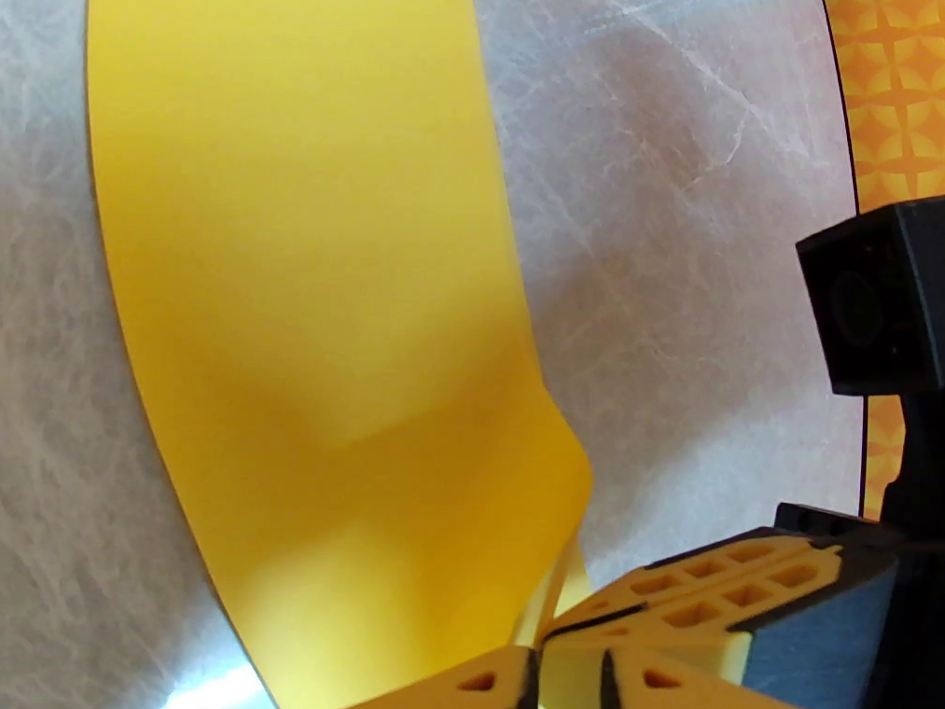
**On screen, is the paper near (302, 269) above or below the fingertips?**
Above

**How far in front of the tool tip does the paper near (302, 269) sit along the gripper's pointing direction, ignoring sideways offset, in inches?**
1.8 in

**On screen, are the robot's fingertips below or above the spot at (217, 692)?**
Above

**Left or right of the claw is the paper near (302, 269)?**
Left

